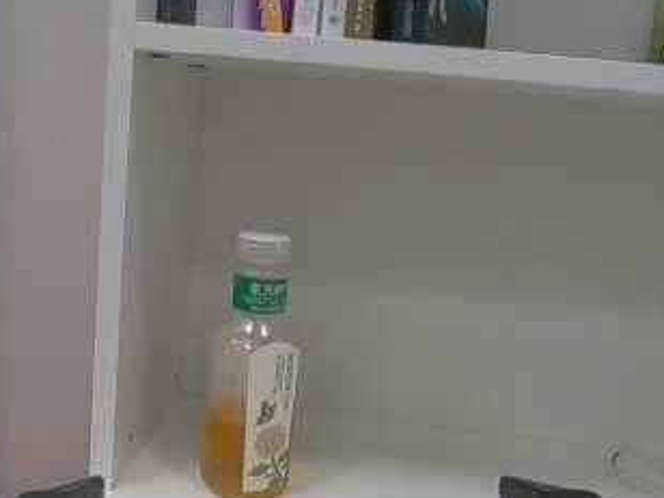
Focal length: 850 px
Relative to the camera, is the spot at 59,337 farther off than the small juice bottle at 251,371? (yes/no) Yes
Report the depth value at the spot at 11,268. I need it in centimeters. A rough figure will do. Its depth is about 87 centimeters.
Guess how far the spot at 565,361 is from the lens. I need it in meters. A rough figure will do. Around 0.84 meters.
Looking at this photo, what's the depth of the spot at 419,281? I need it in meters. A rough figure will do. The depth is 0.84 meters.
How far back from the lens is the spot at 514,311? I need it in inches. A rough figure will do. 33 inches.
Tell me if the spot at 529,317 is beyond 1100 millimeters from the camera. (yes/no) No
